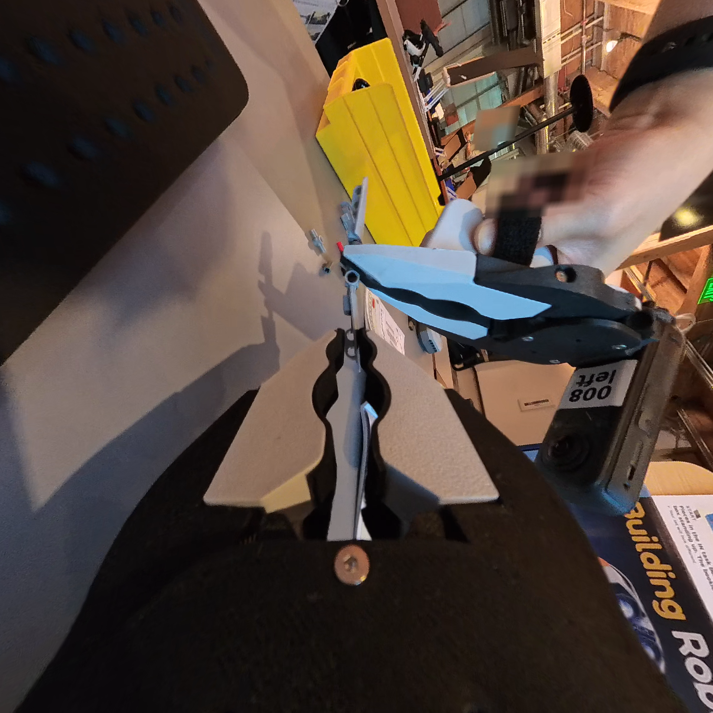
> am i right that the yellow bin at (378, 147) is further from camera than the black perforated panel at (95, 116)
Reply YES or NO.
YES.
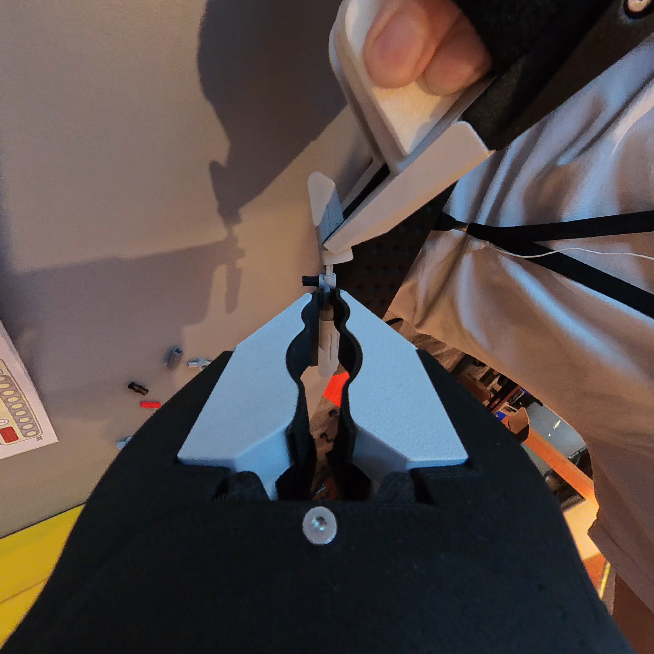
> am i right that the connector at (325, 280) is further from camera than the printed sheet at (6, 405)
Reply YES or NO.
NO.
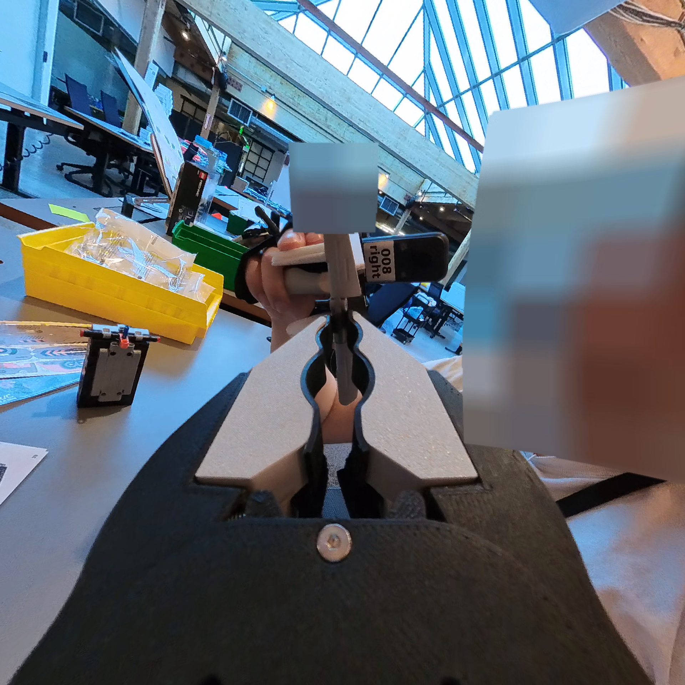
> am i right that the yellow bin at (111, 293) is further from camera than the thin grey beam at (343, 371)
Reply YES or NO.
YES.
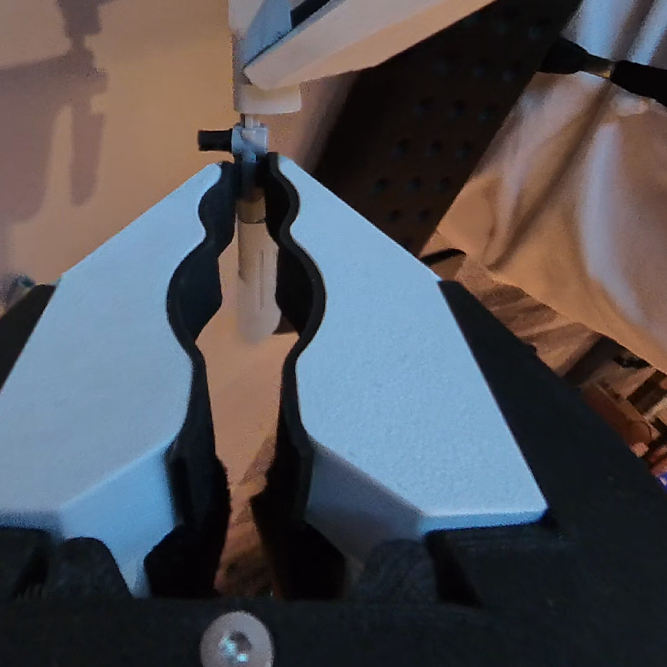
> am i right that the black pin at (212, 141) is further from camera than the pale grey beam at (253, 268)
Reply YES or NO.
NO.
